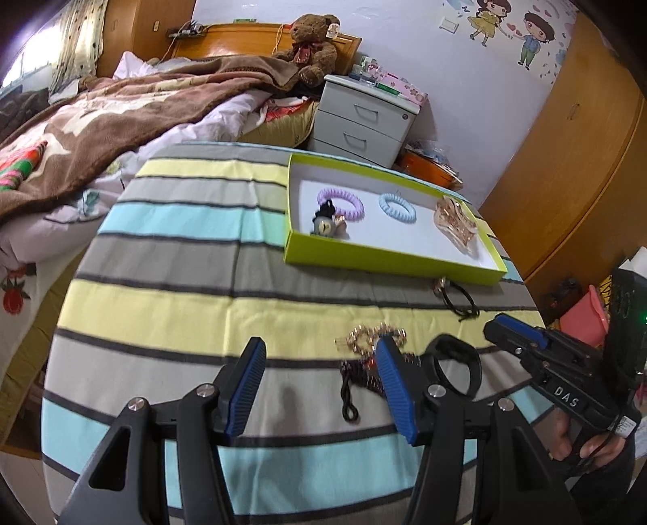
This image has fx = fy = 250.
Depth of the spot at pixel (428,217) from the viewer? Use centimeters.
Approx. 33.0cm
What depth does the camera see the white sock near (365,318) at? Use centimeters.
White sock not visible
